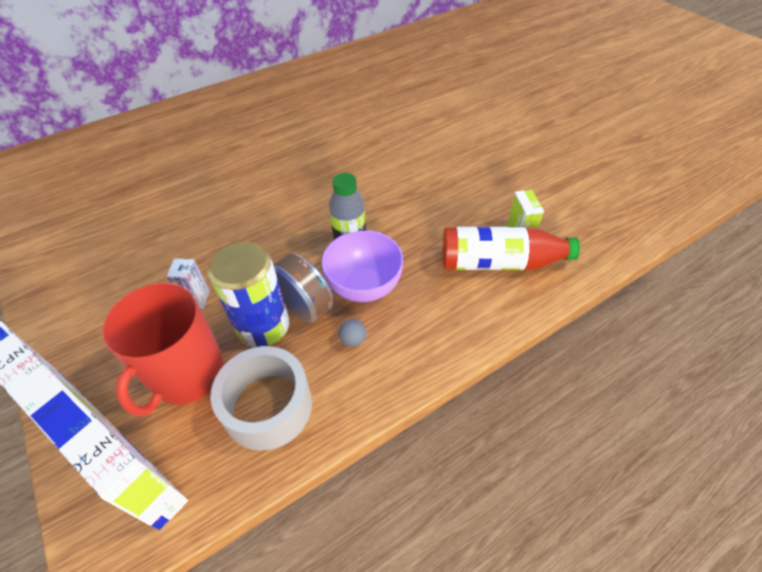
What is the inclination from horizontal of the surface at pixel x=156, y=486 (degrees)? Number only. 90
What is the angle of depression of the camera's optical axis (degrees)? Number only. 52
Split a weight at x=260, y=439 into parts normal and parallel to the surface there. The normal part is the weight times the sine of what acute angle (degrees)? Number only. 0
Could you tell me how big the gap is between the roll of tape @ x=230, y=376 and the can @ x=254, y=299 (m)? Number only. 0.027
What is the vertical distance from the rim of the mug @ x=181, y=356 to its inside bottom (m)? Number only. 0.102
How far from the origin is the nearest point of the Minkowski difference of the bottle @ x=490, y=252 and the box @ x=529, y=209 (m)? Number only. 0.005
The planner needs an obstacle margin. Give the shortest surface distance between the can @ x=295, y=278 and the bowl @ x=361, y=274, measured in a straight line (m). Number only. 0.011
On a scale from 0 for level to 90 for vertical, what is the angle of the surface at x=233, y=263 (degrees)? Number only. 0
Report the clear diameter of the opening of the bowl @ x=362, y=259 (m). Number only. 0.098
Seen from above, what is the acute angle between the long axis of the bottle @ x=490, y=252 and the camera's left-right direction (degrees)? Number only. 1
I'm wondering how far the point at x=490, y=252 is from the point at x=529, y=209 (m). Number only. 0.086
